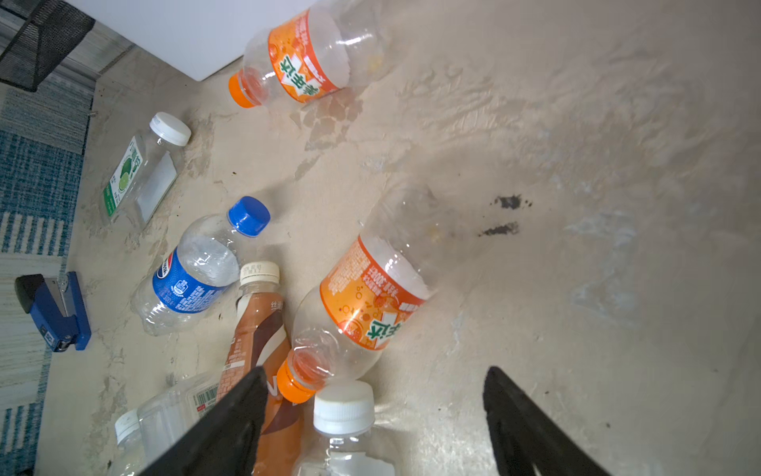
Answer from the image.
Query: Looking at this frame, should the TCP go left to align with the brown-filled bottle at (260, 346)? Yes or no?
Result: yes
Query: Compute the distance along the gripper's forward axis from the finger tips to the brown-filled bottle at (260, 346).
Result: 8cm
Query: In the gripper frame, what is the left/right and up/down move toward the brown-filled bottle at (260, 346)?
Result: left 8cm, down 7cm
